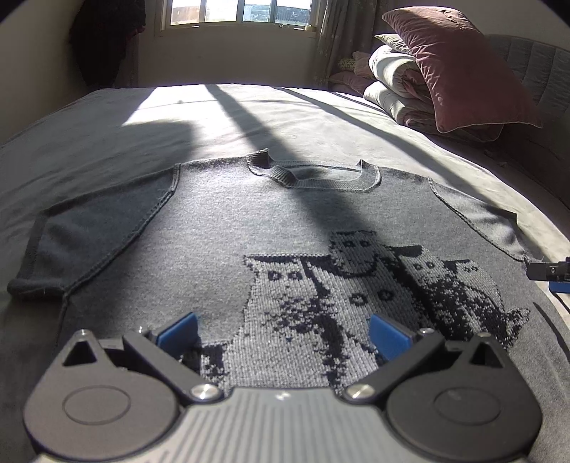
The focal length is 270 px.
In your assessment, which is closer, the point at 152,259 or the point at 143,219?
the point at 152,259

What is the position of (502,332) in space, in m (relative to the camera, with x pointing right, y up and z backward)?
(0.184, -0.068, -0.160)

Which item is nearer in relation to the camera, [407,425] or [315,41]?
[407,425]

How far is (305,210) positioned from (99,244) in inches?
7.77

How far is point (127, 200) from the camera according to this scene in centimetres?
25.1

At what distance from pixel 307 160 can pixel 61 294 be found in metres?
0.349

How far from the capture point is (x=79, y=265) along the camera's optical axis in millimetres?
172

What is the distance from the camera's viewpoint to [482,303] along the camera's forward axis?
185 mm

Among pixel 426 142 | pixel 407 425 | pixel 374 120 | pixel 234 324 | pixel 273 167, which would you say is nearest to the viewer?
pixel 407 425

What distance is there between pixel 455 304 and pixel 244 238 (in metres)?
0.184

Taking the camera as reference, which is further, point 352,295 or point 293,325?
point 352,295

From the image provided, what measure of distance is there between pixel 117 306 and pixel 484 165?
0.878 meters

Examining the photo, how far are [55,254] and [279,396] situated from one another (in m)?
0.239

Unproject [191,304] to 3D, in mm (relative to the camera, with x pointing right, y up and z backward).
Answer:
(-59, -34, -164)

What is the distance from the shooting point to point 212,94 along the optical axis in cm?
87.8

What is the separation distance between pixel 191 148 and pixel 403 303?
36.7cm

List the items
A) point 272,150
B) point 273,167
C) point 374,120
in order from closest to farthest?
point 273,167 → point 272,150 → point 374,120

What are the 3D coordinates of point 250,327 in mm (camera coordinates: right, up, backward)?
(-20, -45, -155)

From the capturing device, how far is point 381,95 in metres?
0.956

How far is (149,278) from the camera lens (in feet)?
0.573

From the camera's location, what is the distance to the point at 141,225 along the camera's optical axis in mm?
217

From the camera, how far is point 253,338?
0.149m

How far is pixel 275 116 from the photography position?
59.9 cm
